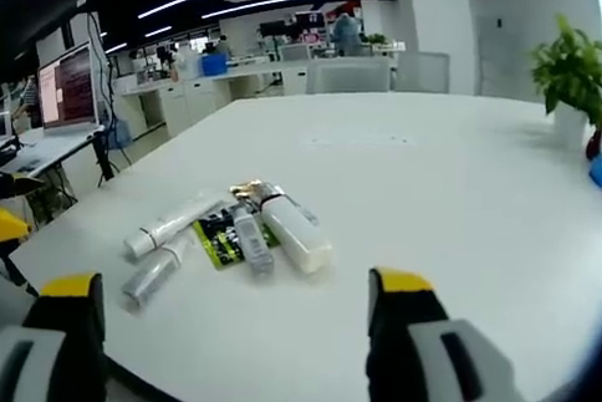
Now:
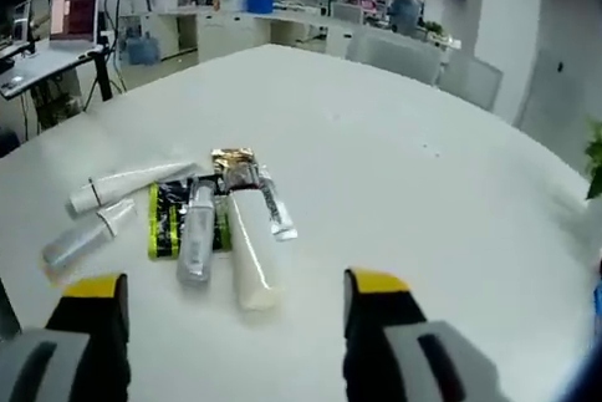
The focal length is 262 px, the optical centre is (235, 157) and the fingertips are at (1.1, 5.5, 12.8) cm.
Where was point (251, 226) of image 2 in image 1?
[287, 220]
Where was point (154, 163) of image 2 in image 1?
[188, 207]
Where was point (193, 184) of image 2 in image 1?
[231, 209]
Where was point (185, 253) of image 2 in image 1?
[248, 248]
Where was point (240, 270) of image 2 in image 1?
[292, 251]
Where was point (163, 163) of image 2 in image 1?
[195, 205]
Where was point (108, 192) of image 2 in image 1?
[161, 234]
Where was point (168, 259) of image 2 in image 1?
[232, 264]
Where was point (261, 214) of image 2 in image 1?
[291, 210]
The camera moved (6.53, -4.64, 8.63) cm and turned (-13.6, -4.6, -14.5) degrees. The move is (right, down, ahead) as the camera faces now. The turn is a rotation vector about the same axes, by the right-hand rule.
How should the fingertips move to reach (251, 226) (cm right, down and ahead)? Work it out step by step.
Match in image 1: (287, 220)
Lens distortion: small
With the camera's turn undone = (287, 220) rotated by (13.6, 4.6, 14.5) degrees = (297, 171)
Shift in y = 171 − 226 = -55 px
Pixels from centre = 171 − 157 = 14 px
Depth = (focal length × move down − pixels from centre × move ahead) ÷ shift = (262 × (-4.64) − 14 × 8.63) ÷ (-55) = (-1215.68 − 120.82) ÷ (-55) = -1336.5 ÷ (-55) = 24.3 cm
Right of the camera ≈ 1.5 cm
Down from the camera ≈ 6.6 cm
From the fingertips = (right, down, depth) − fingertips = (1.5, 6.6, 24.3) − (1.1, 5.5, 12.8) = (0.4, 1.1, 11.5) cm
Is that point where the fingertips would close? no
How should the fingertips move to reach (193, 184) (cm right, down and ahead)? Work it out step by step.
Match in image 1: (231, 209)
Lens distortion: small
With the camera's turn undone = (231, 209) rotated by (13.6, 4.6, 14.5) degrees = (247, 147)
Shift in x = 247 − 193 = 54 px
Pixels from centre = 247 − 235 = 12 px
Depth = (focal length × move right − pixels from centre × move ahead) ÷ shift = (262 × 6.53 − 12 × 8.63) ÷ 54 = (1710.86 − 103.56) ÷ 54 = 1607.3 ÷ 54 = 29.8 cm
Right of the camera ≈ -4.9 cm
Down from the camera ≈ 3.2 cm
From the fingertips = (right, down, depth) − fingertips = (-4.9, 3.2, 29.8) − (1.1, 5.5, 12.8) = (-6.0, -2.3, 17.0) cm
Is that point where the fingertips would close? no
